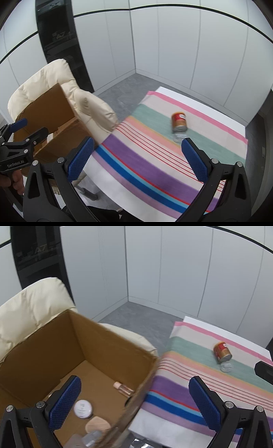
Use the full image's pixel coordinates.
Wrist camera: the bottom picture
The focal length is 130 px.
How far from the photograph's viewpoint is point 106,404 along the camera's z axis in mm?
333

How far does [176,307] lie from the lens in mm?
1328

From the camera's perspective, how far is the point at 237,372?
35.0 centimetres

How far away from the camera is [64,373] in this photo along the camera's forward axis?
14.85 inches

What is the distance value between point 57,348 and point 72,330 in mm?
70

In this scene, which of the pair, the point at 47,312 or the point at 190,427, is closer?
the point at 190,427

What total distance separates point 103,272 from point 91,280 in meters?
0.167

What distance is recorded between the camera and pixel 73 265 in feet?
2.688

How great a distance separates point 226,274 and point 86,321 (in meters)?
1.149

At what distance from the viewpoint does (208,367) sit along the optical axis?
379 mm

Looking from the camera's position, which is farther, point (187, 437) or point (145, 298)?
point (145, 298)

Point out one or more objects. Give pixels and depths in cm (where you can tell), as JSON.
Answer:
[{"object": "beige sponge", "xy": [98, 423], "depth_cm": 27.1}, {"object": "striped cloth", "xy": [177, 387], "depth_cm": 33.5}, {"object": "round white jar", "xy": [82, 409], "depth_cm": 30.0}, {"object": "cream chair", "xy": [20, 315]}, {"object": "open cardboard box", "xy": [114, 342], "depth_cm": 26.4}, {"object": "peach cap", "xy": [123, 389], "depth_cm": 36.1}]

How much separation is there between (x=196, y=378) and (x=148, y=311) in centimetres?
142.5

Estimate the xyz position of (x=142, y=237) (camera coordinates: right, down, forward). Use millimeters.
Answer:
(64, -1012, 1012)

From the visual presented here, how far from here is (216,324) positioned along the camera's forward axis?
114.6 centimetres

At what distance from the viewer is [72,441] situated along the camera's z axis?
218 millimetres

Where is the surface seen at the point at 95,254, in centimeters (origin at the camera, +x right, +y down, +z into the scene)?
(-36.1, -73.7, 94.1)

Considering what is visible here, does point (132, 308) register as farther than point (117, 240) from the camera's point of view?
Yes
